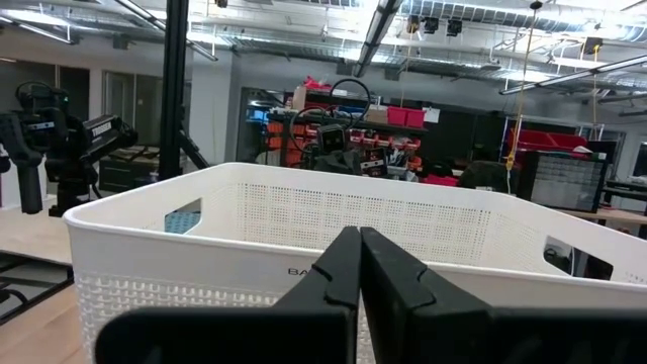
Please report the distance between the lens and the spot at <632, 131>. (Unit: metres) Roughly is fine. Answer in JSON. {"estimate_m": 4.8}
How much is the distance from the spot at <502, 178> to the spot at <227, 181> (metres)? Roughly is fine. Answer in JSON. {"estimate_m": 2.7}
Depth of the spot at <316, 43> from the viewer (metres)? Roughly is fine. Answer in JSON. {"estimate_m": 4.5}
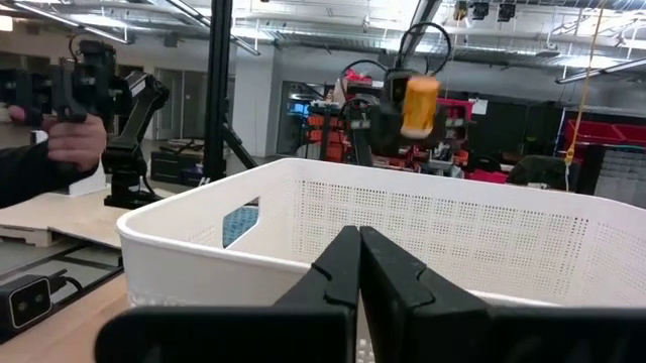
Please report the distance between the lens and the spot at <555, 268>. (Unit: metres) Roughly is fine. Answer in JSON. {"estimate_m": 0.4}
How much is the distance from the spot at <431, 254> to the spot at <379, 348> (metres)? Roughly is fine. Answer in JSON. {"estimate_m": 0.3}
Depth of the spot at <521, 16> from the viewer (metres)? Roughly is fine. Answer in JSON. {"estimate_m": 3.8}
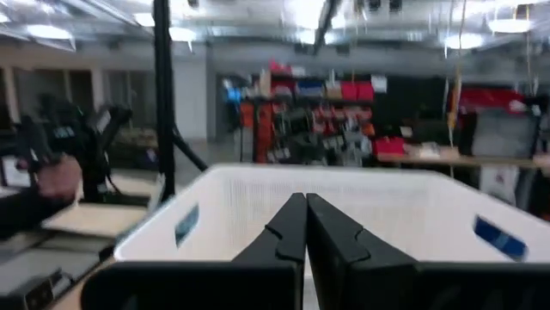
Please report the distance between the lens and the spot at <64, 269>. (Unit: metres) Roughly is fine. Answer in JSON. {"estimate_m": 0.5}
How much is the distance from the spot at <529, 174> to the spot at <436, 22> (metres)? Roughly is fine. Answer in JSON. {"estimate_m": 2.6}
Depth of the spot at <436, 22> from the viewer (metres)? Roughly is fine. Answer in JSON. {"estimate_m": 4.0}
